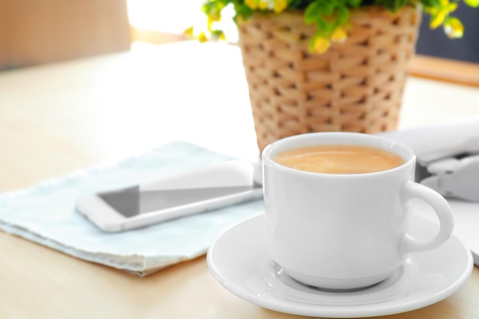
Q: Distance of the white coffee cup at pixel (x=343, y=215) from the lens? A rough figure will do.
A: 56 centimeters
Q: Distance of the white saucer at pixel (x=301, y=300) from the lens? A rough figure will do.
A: 56 centimeters
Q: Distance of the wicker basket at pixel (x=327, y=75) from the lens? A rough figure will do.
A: 74 centimeters
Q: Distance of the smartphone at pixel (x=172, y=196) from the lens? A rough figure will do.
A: 70 centimeters
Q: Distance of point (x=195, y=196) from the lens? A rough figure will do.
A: 70 centimeters
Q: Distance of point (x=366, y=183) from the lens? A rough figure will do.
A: 55 centimeters
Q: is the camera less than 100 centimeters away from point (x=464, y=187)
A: Yes
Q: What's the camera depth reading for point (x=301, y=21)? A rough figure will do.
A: 73 centimeters
